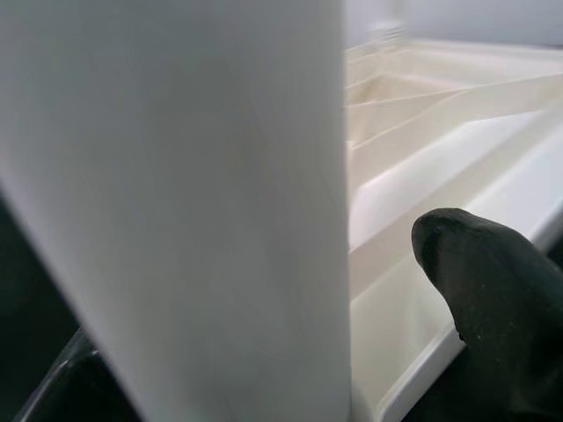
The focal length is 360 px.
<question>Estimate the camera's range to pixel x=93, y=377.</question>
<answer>0.063 m</answer>
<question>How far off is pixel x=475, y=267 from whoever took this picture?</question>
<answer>0.074 m</answer>
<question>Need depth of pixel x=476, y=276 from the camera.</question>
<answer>0.074 m</answer>
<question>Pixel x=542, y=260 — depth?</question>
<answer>0.065 m</answer>
